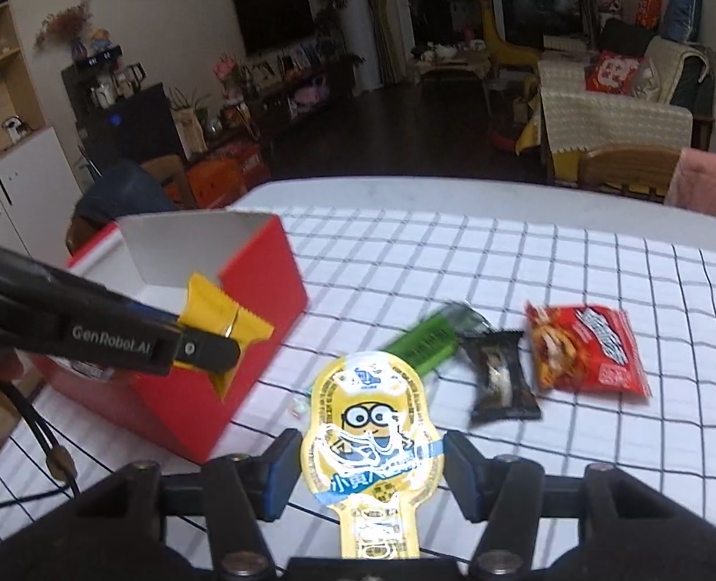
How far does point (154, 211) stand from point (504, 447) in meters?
0.99

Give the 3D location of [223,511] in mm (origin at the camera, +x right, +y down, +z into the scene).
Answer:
(-25, 40, 69)

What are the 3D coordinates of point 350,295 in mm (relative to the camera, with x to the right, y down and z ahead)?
(-8, 5, 459)

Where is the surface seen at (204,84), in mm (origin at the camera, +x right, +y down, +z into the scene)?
(-1158, -1584, 2863)

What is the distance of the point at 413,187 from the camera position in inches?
25.25

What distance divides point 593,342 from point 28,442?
59.2 centimetres

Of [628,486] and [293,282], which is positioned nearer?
[628,486]

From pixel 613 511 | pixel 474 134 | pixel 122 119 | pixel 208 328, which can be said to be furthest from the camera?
pixel 474 134

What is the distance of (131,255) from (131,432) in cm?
27.4

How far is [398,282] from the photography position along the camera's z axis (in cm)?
46.1

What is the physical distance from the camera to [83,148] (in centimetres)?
206.0

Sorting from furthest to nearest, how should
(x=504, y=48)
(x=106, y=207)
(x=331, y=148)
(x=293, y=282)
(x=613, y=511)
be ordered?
(x=504, y=48), (x=331, y=148), (x=106, y=207), (x=293, y=282), (x=613, y=511)

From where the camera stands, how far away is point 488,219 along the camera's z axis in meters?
0.53

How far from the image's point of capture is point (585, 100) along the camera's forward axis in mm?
1554

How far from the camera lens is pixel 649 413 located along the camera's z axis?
27.6 cm

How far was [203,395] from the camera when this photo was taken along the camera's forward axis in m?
0.32

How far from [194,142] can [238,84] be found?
2.880ft

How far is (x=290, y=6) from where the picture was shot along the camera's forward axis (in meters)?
3.48

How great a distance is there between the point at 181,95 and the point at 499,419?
10.312ft

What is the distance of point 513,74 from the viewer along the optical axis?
4.00m

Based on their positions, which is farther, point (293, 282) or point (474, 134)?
point (474, 134)

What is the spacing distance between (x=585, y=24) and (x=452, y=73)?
2002mm

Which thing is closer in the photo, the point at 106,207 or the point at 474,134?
the point at 106,207
